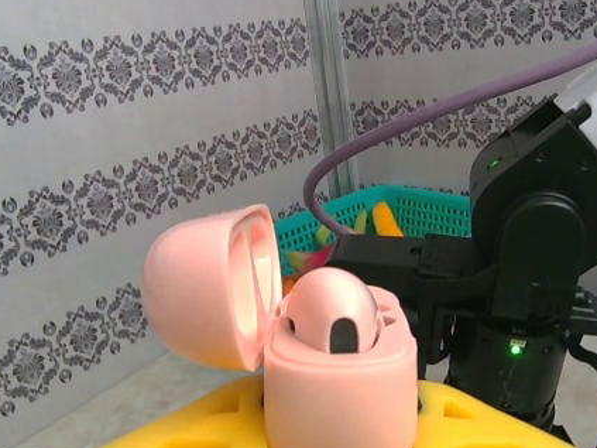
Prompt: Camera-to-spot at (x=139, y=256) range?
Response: ~65.5 cm

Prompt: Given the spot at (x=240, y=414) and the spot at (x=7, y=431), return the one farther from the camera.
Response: The spot at (x=7, y=431)

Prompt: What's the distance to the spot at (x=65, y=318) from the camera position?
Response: ~59.6 cm

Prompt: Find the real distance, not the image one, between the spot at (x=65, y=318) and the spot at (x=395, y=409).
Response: ~59.1 cm

